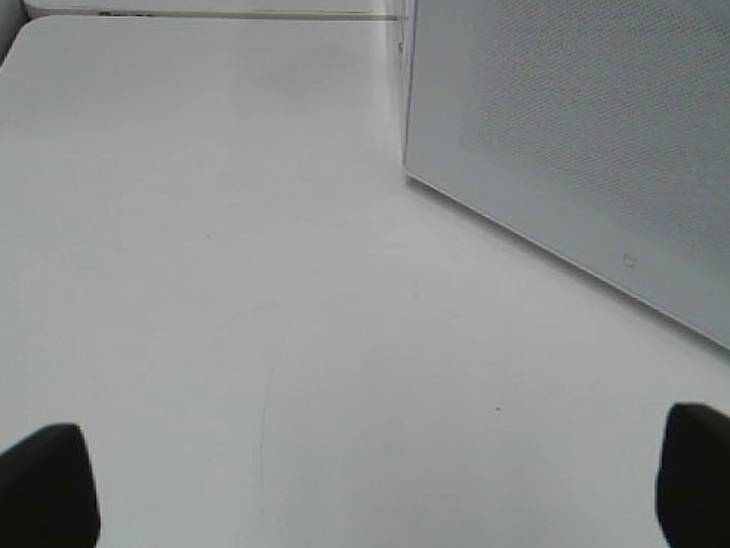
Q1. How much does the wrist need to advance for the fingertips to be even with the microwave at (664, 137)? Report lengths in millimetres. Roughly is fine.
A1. 290 mm

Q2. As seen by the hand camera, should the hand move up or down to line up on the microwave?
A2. up

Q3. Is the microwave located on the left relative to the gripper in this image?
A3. no

